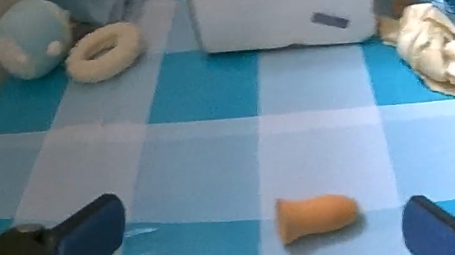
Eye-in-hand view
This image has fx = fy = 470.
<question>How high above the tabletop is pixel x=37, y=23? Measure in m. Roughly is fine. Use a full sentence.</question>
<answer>Measured up from the tabletop, pixel x=37, y=23 is at 0.04 meters.</answer>
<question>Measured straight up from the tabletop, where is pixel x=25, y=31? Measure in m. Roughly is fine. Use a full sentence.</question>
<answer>Relative to the tabletop, the height of pixel x=25, y=31 is 0.04 meters.</answer>
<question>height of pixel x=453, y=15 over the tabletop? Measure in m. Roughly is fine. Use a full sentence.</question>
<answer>Relative to the tabletop, the height of pixel x=453, y=15 is 0.02 meters.</answer>
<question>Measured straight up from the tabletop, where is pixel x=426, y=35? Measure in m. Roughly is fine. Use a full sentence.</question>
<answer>Pixel x=426, y=35 is 0.02 meters above the tabletop.</answer>
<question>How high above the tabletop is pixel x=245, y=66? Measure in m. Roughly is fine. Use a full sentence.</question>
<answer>Relative to the tabletop, the height of pixel x=245, y=66 is 0.00 meters.</answer>
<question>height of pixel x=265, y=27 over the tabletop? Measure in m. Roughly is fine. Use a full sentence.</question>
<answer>Relative to the tabletop, the height of pixel x=265, y=27 is 0.02 meters.</answer>
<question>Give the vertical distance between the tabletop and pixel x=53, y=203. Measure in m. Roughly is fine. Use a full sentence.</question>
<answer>Pixel x=53, y=203 is 0.00 meters above the tabletop.</answer>
